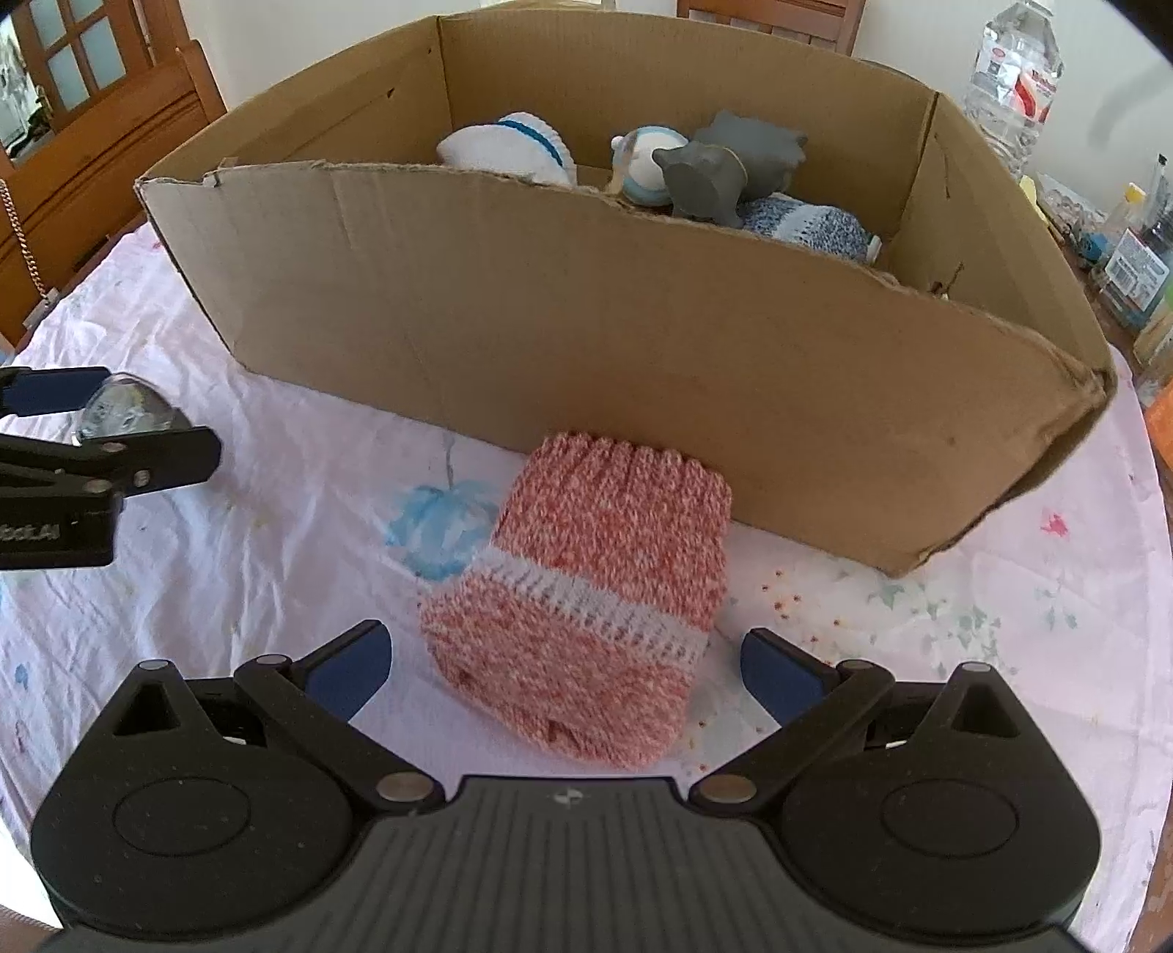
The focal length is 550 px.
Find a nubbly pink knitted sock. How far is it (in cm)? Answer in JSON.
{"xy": [576, 630], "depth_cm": 12.1}
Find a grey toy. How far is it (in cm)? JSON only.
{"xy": [734, 160], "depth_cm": 19.9}
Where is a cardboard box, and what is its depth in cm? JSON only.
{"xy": [865, 415], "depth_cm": 10.4}
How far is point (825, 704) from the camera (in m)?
0.074
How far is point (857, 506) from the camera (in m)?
0.134
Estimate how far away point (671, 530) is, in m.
0.134
